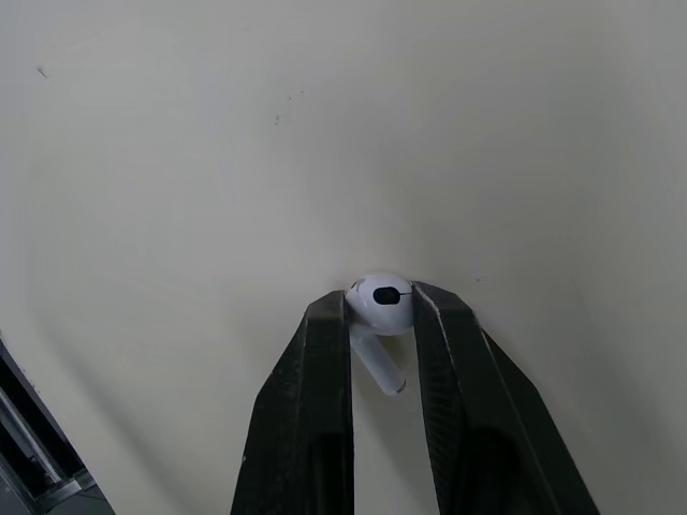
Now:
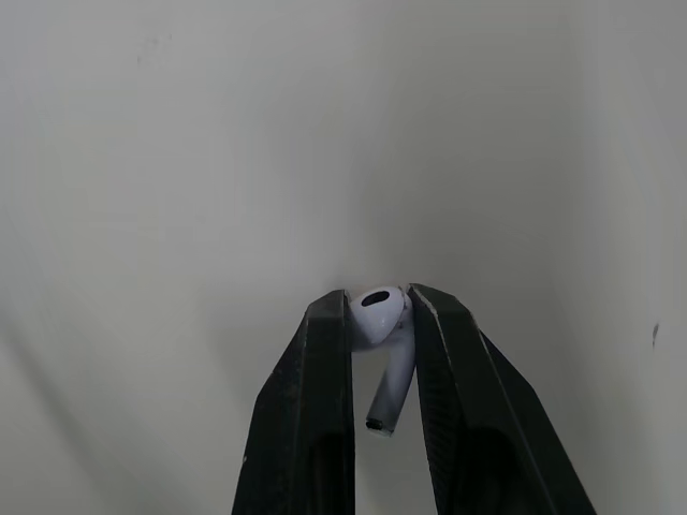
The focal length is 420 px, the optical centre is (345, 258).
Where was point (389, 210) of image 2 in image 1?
[576, 227]
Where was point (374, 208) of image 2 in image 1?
[560, 229]
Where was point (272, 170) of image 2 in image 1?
[451, 214]
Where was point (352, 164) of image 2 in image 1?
[530, 191]
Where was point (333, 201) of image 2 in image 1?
[517, 230]
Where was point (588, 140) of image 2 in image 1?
out of view
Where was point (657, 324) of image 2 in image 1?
out of view
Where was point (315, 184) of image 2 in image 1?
[496, 218]
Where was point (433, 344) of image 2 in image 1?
on the gripper
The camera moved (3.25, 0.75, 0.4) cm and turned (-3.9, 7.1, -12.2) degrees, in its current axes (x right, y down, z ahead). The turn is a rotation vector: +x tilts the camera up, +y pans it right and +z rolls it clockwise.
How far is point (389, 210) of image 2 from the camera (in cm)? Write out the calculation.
Match in image 1: (576, 227)
Lens distortion: small
Corrected for the turn = (576, 227) rotated by (3.9, -7.1, 12.2) degrees = (517, 243)
Disparity in x = 517 - 389 = 128 px
Pixels from centre = 517 - 345 = 172 px
Depth = (focal length * move right - pixels from centre * move ahead) / disparity = (420 * 3.25 - 172 * 0.4) / 128 = (1365 - 68.8) / 128 = 1296.2 / 128 = 10.1 cm
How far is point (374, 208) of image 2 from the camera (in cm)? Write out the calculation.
Match in image 1: (560, 229)
Lens distortion: small
Corrected for the turn = (560, 229) rotated by (3.9, -7.1, 12.2) degrees = (503, 241)
Disparity in x = 503 - 374 = 129 px
Pixels from centre = 503 - 345 = 158 px
Depth = (focal length * move right - pixels from centre * move ahead) / disparity = (420 * 3.25 - 158 * 0.4) / 129 = (1365 - 63.2) / 129 = 1301.8 / 129 = 10.1 cm
